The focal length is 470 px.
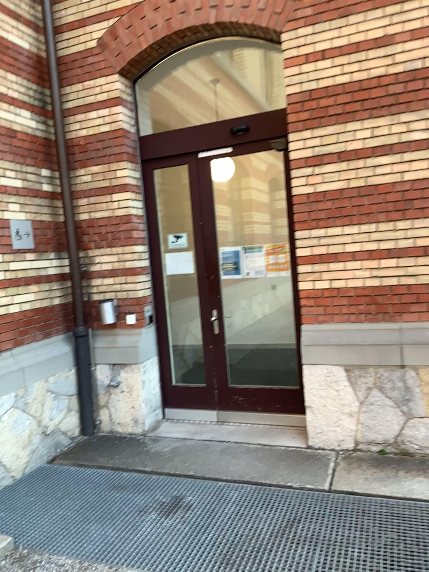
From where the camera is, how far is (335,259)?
3.77 meters

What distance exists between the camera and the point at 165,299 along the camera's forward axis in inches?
188

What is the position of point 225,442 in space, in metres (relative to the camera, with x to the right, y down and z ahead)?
(0.10, 1.39, 4.05)

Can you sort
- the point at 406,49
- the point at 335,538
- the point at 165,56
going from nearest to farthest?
the point at 335,538 → the point at 406,49 → the point at 165,56

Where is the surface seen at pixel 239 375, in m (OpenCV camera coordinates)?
(0.24, 0.91, 4.50)

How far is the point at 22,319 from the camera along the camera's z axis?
4.05 m

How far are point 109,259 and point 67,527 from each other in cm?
231

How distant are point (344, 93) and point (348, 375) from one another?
2.18 metres

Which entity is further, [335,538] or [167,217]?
[167,217]

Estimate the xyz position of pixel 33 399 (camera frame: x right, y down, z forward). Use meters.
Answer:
(-1.52, 1.02, 4.02)

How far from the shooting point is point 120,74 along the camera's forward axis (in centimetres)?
430

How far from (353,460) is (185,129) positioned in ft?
10.6

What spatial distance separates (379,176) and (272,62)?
6.91 ft

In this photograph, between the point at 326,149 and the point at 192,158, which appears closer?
the point at 326,149

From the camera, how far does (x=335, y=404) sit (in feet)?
12.4

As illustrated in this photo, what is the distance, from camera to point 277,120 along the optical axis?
4.10 metres

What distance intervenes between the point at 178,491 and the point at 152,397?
1.41 metres

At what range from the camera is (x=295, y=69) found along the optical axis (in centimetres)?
376

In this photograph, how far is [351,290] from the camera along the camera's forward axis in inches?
148

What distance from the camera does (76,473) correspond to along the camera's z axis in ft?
12.3

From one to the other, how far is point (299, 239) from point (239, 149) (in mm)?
1049

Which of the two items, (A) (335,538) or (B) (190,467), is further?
(B) (190,467)

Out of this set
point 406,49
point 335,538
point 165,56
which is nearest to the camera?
point 335,538
